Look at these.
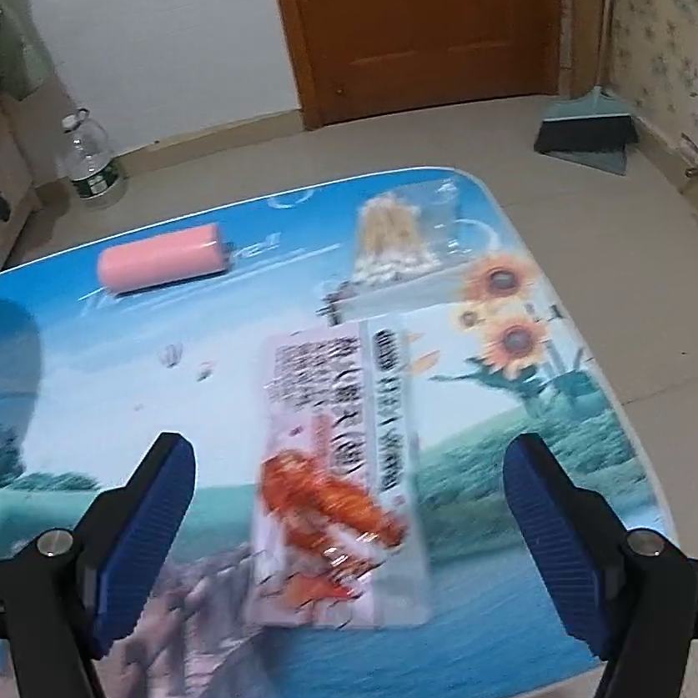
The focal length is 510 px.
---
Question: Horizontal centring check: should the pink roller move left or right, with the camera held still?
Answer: right

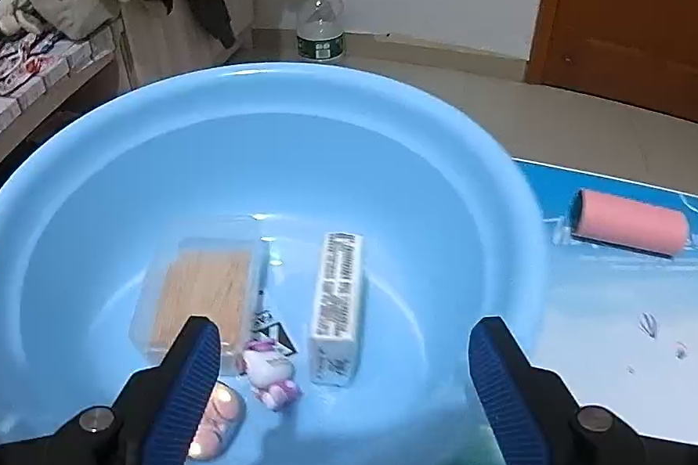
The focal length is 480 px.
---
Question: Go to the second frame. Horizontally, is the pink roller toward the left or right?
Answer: right

